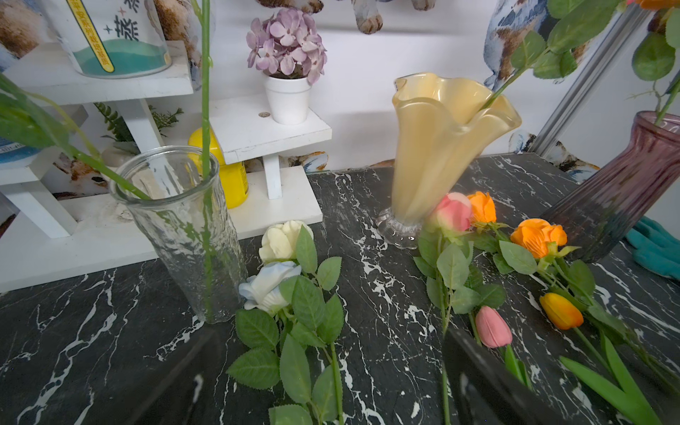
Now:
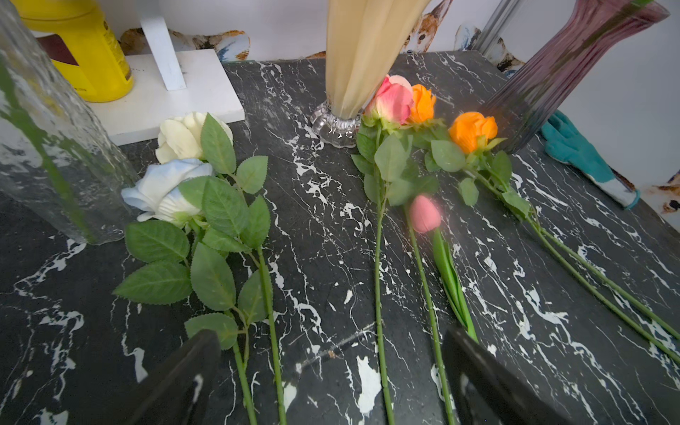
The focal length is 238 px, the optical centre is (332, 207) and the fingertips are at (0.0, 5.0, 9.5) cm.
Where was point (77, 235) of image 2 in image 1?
[201, 314]
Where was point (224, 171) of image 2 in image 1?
[309, 271]
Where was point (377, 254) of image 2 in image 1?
[444, 365]
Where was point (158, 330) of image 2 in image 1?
[247, 412]
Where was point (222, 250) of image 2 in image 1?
[304, 343]
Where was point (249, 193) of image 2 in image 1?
[326, 290]
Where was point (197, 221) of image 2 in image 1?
[285, 313]
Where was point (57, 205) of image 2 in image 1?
[198, 291]
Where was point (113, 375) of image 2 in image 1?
out of view
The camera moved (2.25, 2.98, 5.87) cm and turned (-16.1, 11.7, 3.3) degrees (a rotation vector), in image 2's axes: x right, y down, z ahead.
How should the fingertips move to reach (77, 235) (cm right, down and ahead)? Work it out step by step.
In image 1: (201, 314)
Lens distortion: small
With the camera's turn undone = (201, 314) rotated by (16.1, -11.7, -3.3) degrees = (150, 259)
Shift in x = 150 - 77 = 73 px
Pixels from centre = 150 - 332 = -182 px
Depth = (focal length × move right - pixels from centre × move ahead) / shift = (238 × 2.25 - (-182) × 5.87) / 73 = (535.5 - (-1068.34)) / 73 = 1603.84 / 73 = 22.0 cm
Right of the camera ≈ -23.7 cm
Down from the camera ≈ 2.5 cm
From the fingertips = (right, down, depth) - fingertips = (-23.7, 2.5, 22.0) - (0.0, 5.0, 9.5) = (-23.7, -2.5, 12.5) cm
If I closed now, would that point be between the fingertips? no
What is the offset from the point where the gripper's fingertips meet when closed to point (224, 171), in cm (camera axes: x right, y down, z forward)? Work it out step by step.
In image 1: (309, 271)
Lens distortion: small
With the camera's turn undone = (309, 271) rotated by (16.1, -11.7, -3.3) degrees = (262, 206)
Shift in x = 262 - 224 = 38 px
Pixels from centre = 262 - 332 = -70 px
Depth = (focal length × move right - pixels from centre × move ahead) / shift = (238 × 2.25 - (-70) × 5.87) / 38 = (535.5 - (-410.9)) / 38 = 946.4 / 38 = 24.9 cm
Right of the camera ≈ -11.3 cm
Down from the camera ≈ -3.5 cm
From the fingertips = (right, down, depth) - fingertips = (-11.3, -3.5, 24.9) - (0.0, 5.0, 9.5) = (-11.3, -8.5, 15.4) cm
If I closed now, would that point be between the fingertips? no
